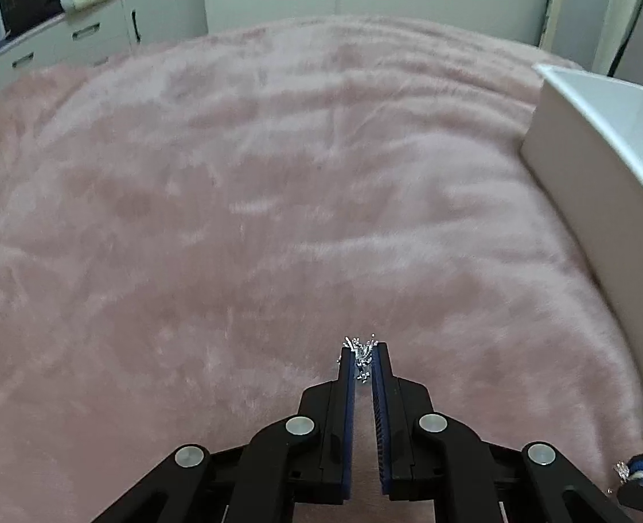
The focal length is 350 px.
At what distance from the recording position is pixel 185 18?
1.007m

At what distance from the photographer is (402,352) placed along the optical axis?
188mm

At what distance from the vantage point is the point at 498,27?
3.286 ft

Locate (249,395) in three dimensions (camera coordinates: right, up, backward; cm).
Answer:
(-3.9, -7.0, -17.4)

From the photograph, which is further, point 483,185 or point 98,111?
point 98,111

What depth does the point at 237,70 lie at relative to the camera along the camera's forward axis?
36.1 cm

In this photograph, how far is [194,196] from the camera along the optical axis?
0.822 ft

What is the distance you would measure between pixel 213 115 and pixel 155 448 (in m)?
0.285

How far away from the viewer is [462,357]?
0.602 feet

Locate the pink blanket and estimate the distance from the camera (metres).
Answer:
[238, 217], 0.239 metres

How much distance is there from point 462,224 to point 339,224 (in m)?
0.088

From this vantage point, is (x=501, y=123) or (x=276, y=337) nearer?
(x=276, y=337)

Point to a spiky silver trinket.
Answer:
[363,352]

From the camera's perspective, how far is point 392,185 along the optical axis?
0.258 m

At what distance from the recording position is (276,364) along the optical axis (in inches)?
7.28

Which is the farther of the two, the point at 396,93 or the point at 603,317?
the point at 396,93

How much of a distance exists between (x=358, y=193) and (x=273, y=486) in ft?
0.718

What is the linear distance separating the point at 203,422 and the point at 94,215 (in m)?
0.183

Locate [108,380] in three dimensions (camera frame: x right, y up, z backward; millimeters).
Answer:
(-125, -67, -169)
